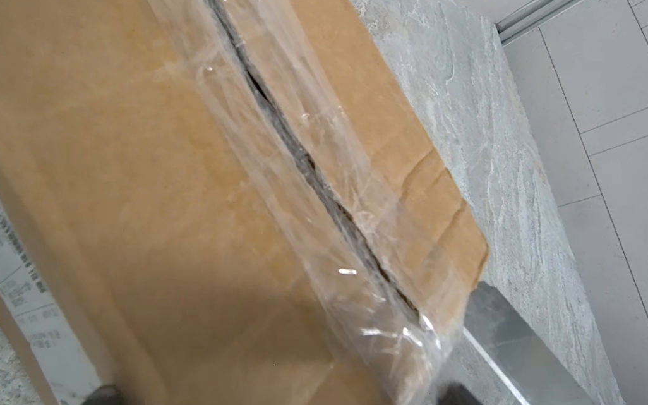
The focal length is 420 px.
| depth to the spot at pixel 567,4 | 0.752 meters |
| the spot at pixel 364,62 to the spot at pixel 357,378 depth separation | 0.039 meters |
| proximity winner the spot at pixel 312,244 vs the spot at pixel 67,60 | The spot at pixel 67,60 |
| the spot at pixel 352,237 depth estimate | 0.114 meters |
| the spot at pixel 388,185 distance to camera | 0.130 meters |
